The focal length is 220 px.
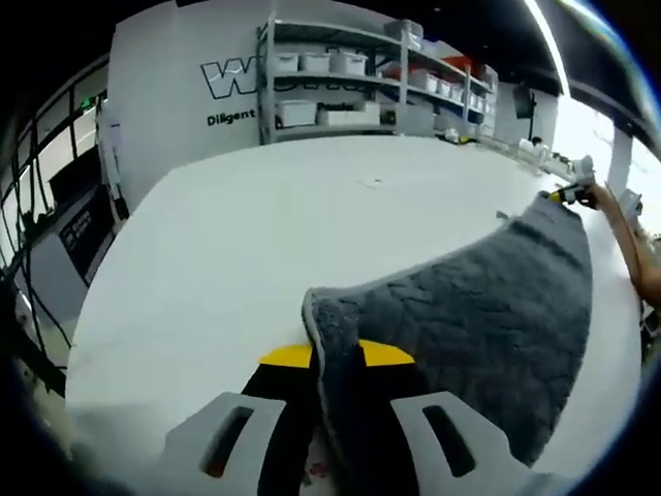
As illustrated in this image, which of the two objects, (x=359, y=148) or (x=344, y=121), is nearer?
(x=359, y=148)

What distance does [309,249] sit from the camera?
0.211 metres

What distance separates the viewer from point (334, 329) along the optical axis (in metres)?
0.121

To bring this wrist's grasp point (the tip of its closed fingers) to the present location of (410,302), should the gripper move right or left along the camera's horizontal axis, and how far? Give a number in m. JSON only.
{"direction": "right", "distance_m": 0.054}

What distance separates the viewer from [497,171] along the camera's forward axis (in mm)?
586

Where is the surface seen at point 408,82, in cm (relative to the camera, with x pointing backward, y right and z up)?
(-230.9, 103.0, 232.9)

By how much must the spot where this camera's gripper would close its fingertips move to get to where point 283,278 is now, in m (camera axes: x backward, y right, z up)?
(-0.054, -0.040, 0.025)

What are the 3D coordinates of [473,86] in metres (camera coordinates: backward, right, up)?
(-2.697, 2.651, 3.096)

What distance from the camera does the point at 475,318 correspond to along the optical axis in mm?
122

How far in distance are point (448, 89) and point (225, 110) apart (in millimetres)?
2994

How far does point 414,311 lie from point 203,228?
10.15 inches

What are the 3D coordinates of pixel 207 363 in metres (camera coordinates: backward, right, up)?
(-0.110, -0.083, -0.075)

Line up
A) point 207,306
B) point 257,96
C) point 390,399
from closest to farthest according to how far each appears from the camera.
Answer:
point 390,399 → point 207,306 → point 257,96

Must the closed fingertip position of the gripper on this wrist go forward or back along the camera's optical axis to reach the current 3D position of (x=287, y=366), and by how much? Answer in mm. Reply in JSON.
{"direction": "back", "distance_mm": 40}

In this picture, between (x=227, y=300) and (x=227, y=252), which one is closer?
(x=227, y=300)

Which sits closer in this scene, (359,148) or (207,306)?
(207,306)

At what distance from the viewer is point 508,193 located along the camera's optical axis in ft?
1.275

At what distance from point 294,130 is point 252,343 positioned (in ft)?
6.844

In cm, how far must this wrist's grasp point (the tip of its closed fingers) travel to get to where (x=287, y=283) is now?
6.4

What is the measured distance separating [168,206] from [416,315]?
43.3 centimetres

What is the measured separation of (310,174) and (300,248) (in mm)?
248

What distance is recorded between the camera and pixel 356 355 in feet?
0.328

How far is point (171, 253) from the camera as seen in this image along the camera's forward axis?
0.670 feet

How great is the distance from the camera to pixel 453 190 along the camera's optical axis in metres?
0.362

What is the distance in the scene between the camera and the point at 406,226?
0.247 m

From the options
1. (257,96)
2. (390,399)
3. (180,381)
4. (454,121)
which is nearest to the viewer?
(390,399)

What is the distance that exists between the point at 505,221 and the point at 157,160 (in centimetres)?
262.7
